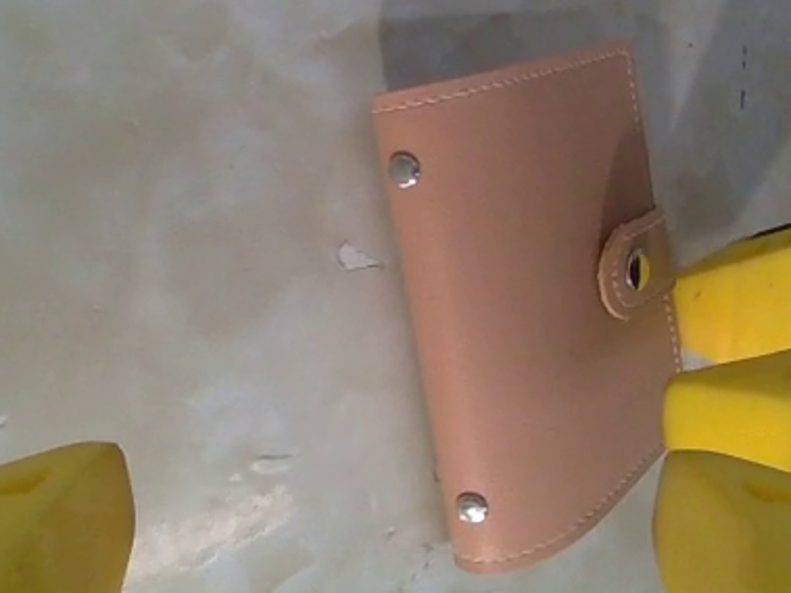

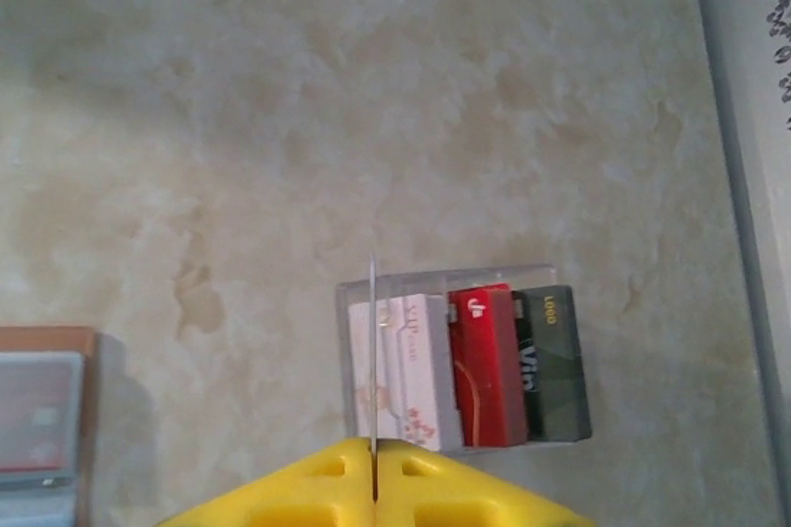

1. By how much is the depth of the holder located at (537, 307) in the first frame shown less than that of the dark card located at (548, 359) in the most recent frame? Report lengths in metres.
0.143
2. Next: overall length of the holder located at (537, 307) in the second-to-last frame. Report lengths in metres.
0.105
